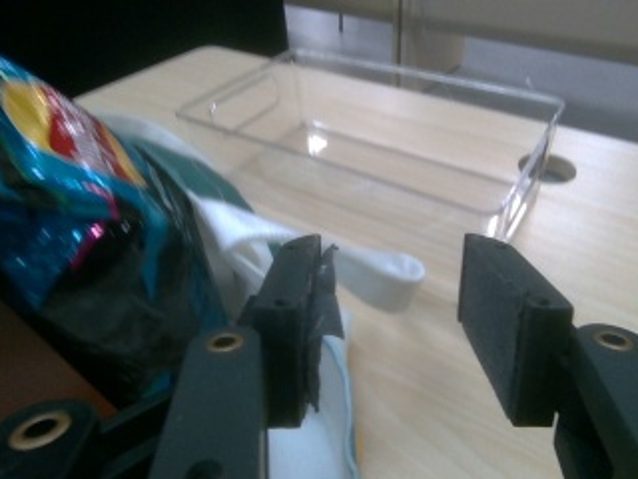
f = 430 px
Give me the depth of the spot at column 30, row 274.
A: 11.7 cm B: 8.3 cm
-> A
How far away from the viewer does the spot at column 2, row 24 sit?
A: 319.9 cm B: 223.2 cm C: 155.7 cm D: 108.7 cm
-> D
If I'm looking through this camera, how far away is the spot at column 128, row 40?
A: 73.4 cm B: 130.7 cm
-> B
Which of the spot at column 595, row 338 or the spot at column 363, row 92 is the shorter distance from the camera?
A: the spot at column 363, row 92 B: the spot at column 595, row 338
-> B
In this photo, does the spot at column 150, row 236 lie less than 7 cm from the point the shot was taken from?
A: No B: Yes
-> A
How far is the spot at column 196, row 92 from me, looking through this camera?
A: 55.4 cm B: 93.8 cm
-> A
